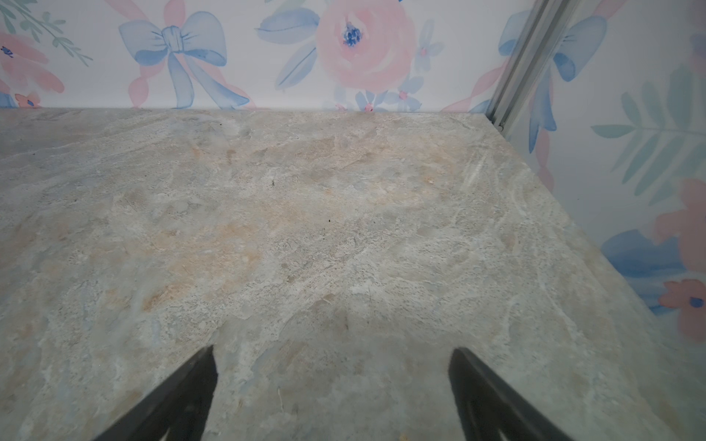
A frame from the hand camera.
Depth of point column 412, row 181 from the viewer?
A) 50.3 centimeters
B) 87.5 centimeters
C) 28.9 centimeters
C
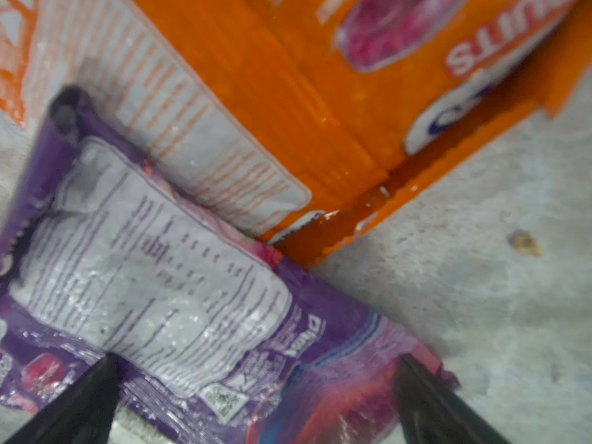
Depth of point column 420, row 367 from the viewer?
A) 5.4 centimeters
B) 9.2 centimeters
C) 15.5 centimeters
B
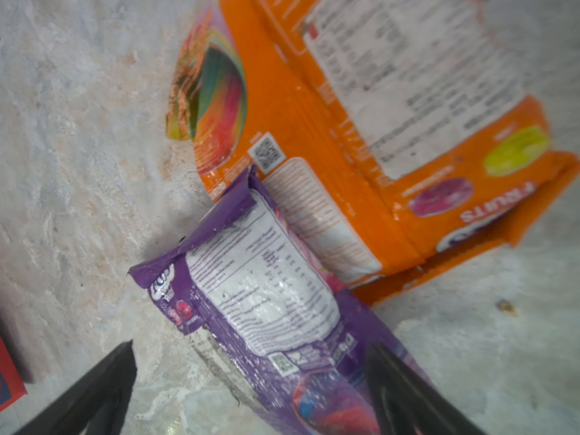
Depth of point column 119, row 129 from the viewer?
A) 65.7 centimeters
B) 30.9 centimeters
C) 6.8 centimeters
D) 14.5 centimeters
D
